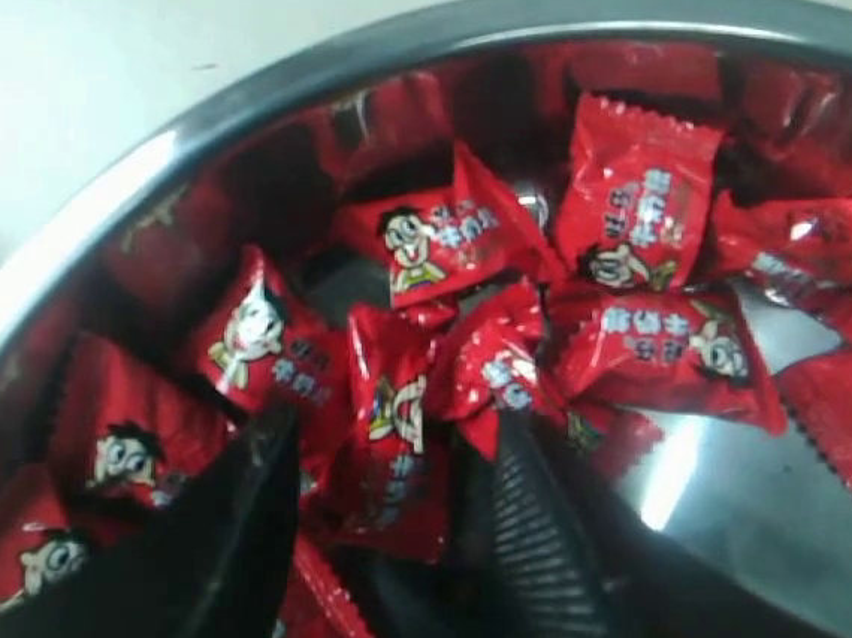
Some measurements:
Give me the width of the red candy near (x=631, y=221), please.
=> 0.9 inches
How much distance separates the camera from the red candy near (x=631, y=221)?
=> 4.9 inches
